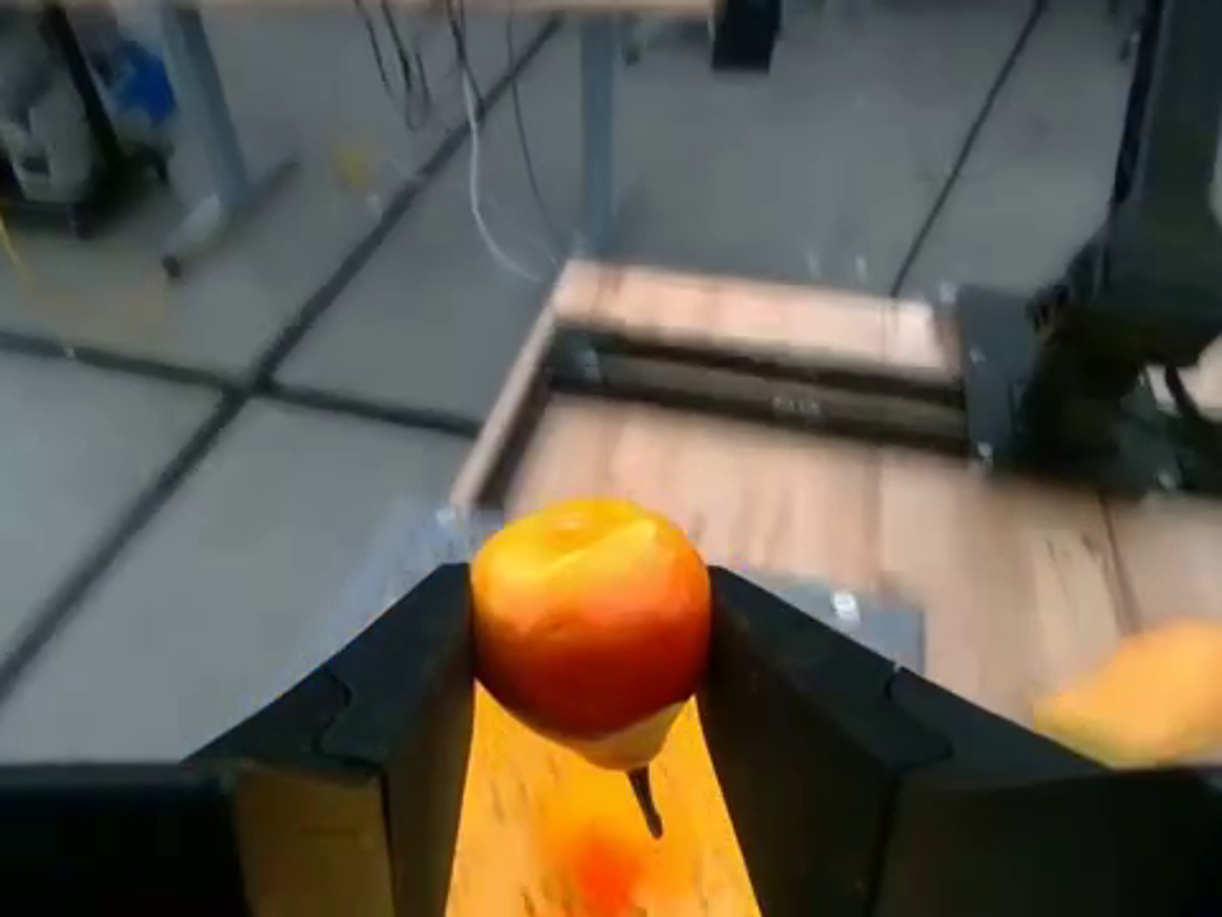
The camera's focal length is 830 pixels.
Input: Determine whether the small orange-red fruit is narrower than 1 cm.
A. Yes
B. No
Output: B
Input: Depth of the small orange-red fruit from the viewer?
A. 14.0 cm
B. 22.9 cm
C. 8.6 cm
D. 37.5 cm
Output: C
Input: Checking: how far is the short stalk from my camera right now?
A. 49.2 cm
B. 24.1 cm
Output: B
